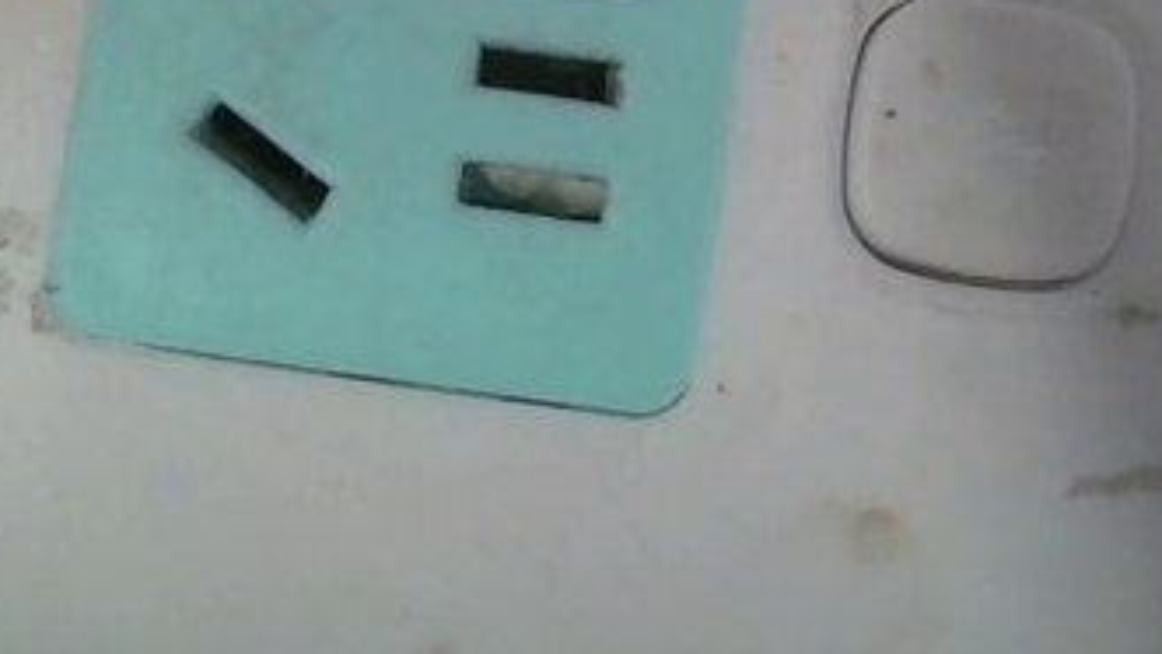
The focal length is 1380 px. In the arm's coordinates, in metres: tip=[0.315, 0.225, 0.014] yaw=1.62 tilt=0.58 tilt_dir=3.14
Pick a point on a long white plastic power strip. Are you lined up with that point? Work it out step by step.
Long white plastic power strip: pixel (1041, 438)
Where the gripper would land: (492, 598)
Error right in the image ~ 0.027 m
Error up in the image ~ 0.014 m
Image right, in the arm's axes = (cos(yaw), sin(yaw)) = (cos(1.62), sin(1.62)) = (-0.049, 0.999)
Image up, in the arm's axes = (-sin(yaw), cos(yaw)) = (-0.999, -0.049)
Move = error right * image right + error up * image up = 0.027 * (-0.049, 0.999) + 0.014 * (-0.999, -0.049) = (-0.015, 0.026) m
Target = tip + move = (0.315, 0.225) + (-0.015, 0.026) = (0.300, 0.251) m
Distance to move = sqrt((-0.015)**2 + 0.026**2) = 0.030 m
Lined up (within 0.02 m)? 0.030 >= 0.02, so no
